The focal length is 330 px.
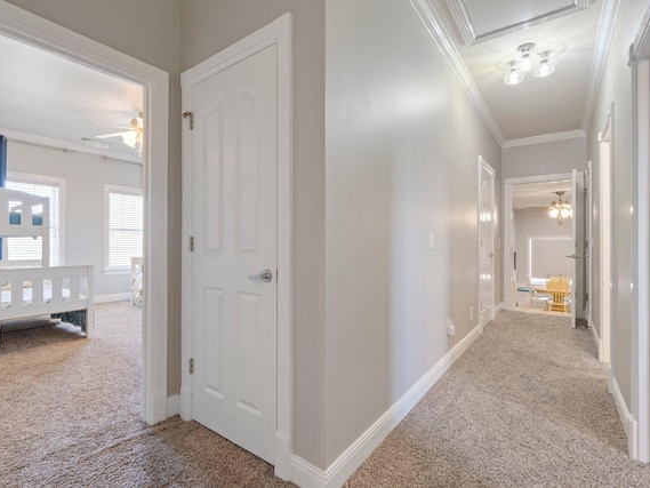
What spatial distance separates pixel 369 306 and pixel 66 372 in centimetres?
265

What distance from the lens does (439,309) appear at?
2.65 meters

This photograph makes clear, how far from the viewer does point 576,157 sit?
4877 mm

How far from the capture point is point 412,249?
2.19 metres

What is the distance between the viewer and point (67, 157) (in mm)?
5372

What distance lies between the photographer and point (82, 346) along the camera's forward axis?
11.0ft

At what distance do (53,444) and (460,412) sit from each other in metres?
2.31

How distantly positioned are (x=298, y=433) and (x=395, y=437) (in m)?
0.66

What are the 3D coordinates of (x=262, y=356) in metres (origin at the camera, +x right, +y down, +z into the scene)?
(-0.30, 0.54, 1.59)

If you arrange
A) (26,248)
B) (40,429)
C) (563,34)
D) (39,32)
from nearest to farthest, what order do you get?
(39,32) < (40,429) < (563,34) < (26,248)

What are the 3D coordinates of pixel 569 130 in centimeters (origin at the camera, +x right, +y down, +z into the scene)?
(348, -161, 481)

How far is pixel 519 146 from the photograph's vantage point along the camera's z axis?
17.2 feet

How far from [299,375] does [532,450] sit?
4.21 feet

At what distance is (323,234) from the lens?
1394 mm

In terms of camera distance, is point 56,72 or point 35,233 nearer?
point 56,72

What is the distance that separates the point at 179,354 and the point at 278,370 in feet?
2.81

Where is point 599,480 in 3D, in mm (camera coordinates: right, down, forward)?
(1223, 1056, 1511)

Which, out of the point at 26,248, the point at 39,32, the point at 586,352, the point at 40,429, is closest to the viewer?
the point at 39,32

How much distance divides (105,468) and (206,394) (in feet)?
1.72

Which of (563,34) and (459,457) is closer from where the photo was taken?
(459,457)

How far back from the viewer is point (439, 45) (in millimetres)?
2596

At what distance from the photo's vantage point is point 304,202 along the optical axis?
56.9 inches

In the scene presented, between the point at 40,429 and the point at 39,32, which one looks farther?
the point at 40,429
